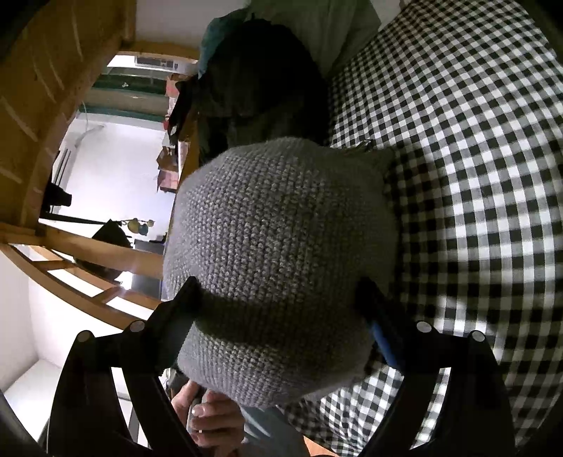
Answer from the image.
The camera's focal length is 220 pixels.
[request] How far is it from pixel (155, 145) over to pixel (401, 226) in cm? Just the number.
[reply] 224.2
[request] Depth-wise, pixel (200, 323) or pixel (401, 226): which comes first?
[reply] pixel (200, 323)
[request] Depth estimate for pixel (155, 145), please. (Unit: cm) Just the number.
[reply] 177.6
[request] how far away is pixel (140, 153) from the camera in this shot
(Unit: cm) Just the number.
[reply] 174.1
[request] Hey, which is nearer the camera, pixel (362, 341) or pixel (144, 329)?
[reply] pixel (144, 329)
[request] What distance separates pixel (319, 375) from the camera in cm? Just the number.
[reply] 10.0
